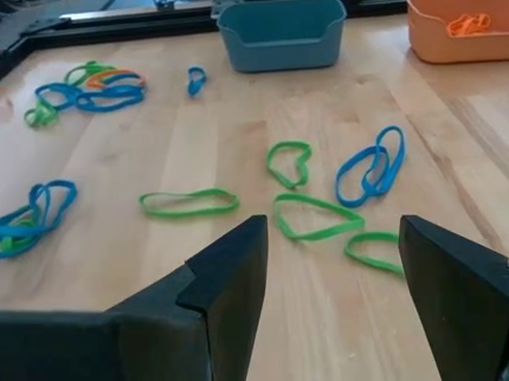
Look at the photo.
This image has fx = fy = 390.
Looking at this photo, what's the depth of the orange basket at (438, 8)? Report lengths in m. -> around 0.507m
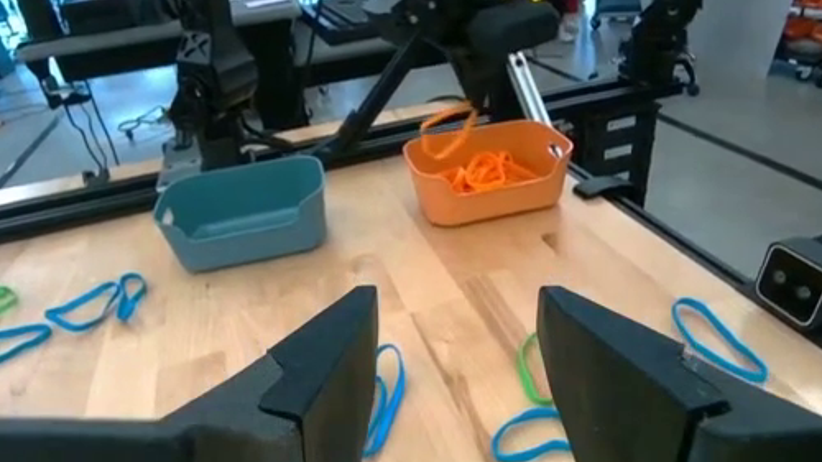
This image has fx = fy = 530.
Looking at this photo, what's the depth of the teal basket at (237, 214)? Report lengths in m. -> around 0.554m
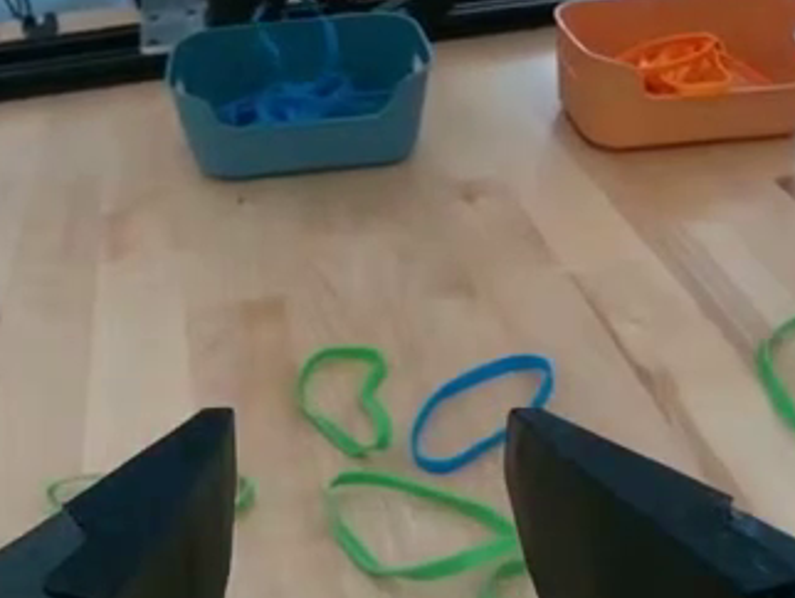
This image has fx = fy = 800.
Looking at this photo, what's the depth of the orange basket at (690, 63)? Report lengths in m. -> around 0.466m
